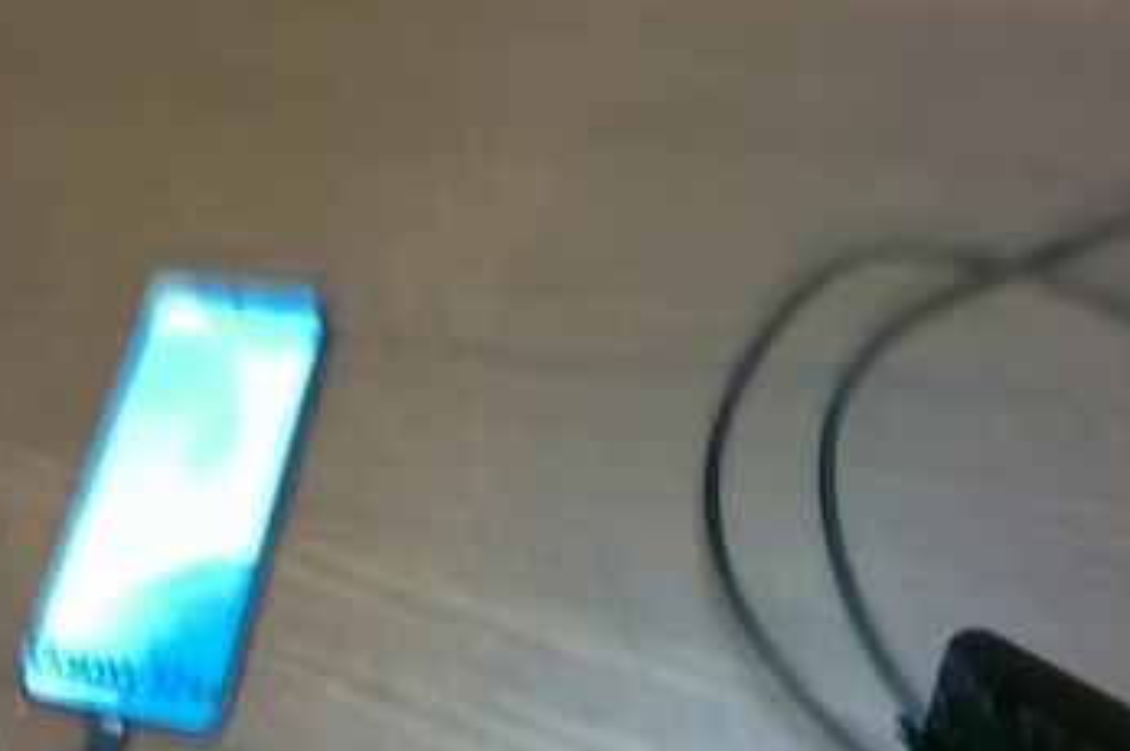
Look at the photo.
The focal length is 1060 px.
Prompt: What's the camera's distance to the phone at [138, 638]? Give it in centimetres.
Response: about 35.6 centimetres

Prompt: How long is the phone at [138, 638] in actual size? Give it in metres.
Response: about 0.170 metres

